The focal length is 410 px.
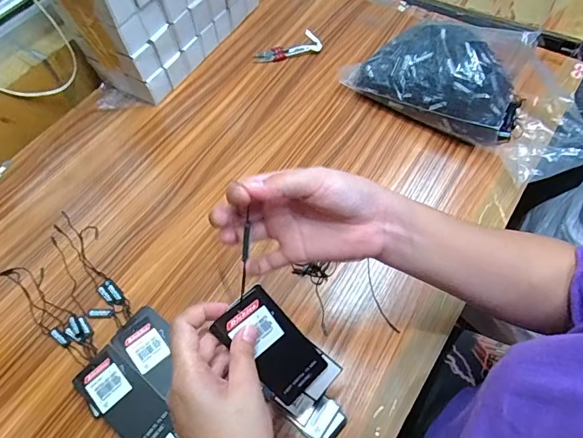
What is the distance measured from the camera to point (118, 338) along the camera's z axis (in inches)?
16.97

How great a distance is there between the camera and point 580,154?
1.553ft

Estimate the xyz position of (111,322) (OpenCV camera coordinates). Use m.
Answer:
(-0.199, 0.115, 0.455)

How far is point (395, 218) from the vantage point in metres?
0.29

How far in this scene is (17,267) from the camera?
50.0cm

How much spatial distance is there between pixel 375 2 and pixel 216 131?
0.38m

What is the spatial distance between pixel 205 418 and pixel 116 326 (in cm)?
25.1

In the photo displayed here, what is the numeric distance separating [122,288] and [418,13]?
0.62 metres

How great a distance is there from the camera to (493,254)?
0.33m

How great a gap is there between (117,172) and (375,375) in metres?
0.42

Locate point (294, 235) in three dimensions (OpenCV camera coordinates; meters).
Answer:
(0.003, 0.013, 0.312)

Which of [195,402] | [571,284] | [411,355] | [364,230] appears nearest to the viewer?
[195,402]

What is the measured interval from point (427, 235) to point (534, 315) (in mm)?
124

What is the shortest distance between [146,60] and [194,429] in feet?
1.62

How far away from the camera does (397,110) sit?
571 millimetres

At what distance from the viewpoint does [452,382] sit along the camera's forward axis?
1.542 feet

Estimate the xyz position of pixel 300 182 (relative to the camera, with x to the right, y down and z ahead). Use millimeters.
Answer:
(6, -25, 279)

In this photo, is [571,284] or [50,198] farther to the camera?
[50,198]

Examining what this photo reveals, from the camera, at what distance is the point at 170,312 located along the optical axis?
0.46 meters

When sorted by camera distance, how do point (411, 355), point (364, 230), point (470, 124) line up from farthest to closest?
point (470, 124) → point (411, 355) → point (364, 230)

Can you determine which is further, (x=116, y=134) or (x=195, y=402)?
(x=116, y=134)

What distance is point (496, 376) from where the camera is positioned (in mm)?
287

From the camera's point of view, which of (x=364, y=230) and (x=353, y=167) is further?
(x=353, y=167)
